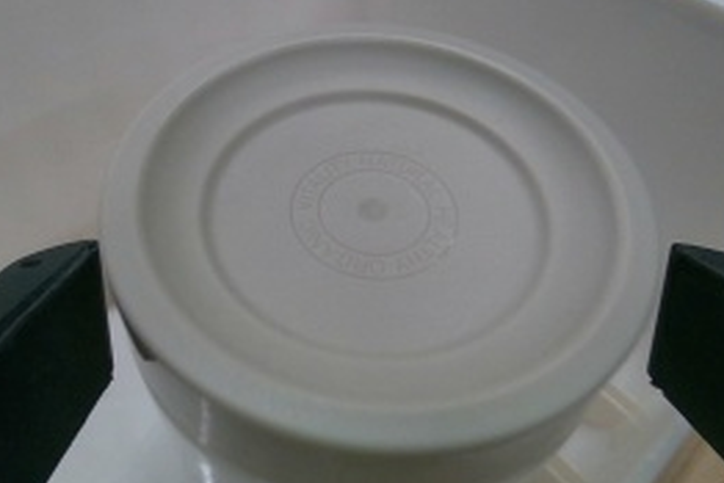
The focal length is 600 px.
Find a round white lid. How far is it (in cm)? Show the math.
Position in the image: (379, 247)
Opposite edges: (103, 241), (656, 241)
Size in pixels = 656 − 103 = 553 px
True size ≈ 7.3 cm
Distance from the camera = focal length × true size ÷ size in pixels = 600 × 7.3 ÷ 553 = 7.9 cm
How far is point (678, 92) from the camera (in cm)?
13.3
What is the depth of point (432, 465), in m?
0.07
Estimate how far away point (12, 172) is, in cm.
13.9
